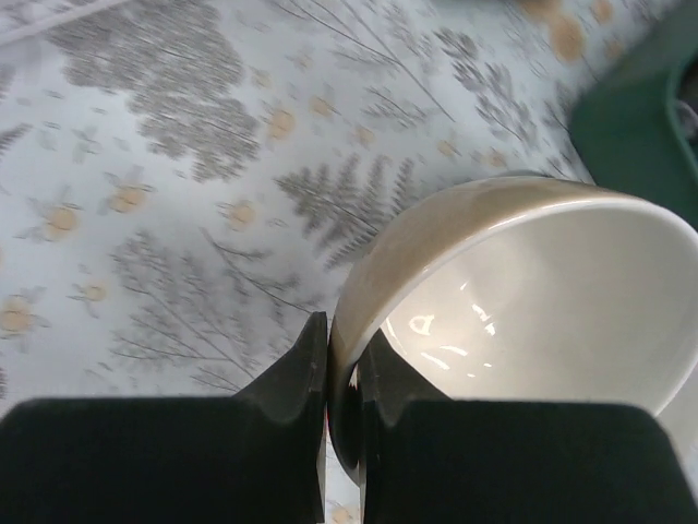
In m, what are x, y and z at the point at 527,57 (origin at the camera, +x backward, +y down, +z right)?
(-0.294, -0.145, 0.123)

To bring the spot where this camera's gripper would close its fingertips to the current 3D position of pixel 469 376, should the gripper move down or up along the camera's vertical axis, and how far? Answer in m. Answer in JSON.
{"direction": "down", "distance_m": 0.025}

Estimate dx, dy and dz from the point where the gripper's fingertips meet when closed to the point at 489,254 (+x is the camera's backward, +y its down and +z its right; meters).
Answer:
(-0.015, -0.024, 0.055)

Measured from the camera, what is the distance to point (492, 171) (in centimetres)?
29.9

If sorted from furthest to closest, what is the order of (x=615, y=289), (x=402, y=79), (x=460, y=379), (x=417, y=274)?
1. (x=402, y=79)
2. (x=460, y=379)
3. (x=615, y=289)
4. (x=417, y=274)

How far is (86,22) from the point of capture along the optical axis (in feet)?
0.711

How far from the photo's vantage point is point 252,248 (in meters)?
0.257

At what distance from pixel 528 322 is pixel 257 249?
15.7 cm

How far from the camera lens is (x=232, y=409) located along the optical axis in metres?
0.034

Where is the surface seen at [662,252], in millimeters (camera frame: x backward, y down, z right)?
(-124, -4, 92)

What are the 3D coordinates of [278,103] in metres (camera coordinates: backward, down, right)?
(-0.250, -0.096, -0.041)

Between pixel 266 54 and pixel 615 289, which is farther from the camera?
pixel 266 54

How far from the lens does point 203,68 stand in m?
0.236

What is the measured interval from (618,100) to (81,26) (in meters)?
0.310

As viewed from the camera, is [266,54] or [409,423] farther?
[266,54]

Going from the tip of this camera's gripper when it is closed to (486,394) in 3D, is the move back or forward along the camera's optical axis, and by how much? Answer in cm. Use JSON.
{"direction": "forward", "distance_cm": 2.3}

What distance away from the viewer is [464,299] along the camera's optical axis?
0.173 metres

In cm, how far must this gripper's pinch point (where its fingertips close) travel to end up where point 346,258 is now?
12.9

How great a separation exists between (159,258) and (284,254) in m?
0.071

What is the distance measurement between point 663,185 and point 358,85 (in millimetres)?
202

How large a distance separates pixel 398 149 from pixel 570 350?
0.164 metres

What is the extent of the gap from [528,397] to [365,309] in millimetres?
101

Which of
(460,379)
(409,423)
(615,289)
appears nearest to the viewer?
(409,423)

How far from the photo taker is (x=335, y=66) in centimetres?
25.7

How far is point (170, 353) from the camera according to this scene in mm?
252

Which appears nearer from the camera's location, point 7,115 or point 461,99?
point 7,115

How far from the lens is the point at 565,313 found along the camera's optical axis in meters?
0.164
